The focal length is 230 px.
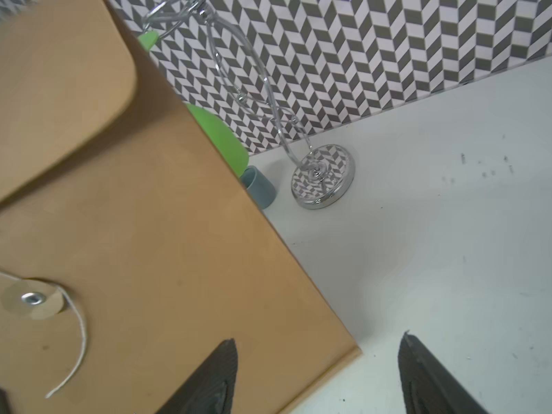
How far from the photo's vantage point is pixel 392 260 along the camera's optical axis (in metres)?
0.32

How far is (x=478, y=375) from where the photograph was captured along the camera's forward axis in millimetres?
217

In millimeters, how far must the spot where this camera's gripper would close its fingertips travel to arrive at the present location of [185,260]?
121

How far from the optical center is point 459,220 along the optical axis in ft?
0.97

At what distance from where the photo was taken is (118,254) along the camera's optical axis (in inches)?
6.66

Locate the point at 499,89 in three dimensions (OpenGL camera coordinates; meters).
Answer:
(0.371, 0.183, -0.355)

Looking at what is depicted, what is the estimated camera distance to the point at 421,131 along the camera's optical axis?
397 mm

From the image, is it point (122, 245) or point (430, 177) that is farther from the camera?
point (430, 177)

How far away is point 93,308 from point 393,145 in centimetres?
45.5

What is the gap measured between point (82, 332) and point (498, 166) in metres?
0.49

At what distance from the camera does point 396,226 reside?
34.3cm

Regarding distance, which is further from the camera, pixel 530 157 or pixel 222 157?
pixel 530 157

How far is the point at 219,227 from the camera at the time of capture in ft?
0.58

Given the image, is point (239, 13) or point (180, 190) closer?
point (180, 190)

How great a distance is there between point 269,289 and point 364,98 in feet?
1.45

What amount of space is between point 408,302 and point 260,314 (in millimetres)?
203

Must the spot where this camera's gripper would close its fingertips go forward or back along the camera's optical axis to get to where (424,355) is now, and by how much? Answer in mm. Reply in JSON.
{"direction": "back", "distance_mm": 18}

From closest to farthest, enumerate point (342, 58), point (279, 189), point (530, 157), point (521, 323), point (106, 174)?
1. point (106, 174)
2. point (521, 323)
3. point (530, 157)
4. point (342, 58)
5. point (279, 189)

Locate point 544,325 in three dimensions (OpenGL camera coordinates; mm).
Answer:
(275, -113, -206)

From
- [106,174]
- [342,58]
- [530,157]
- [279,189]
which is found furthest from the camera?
[279,189]

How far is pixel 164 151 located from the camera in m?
0.16

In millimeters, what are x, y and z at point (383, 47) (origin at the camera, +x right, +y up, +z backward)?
(191, 262, -400)

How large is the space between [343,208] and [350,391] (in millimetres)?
256

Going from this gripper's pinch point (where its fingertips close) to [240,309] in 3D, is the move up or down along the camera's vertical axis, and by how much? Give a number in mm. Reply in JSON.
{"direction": "down", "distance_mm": 30}

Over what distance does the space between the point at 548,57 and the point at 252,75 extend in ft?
1.71

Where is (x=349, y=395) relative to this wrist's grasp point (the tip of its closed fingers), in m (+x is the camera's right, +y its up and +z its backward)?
(0.077, -0.166, -0.182)

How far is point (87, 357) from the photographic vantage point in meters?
0.19
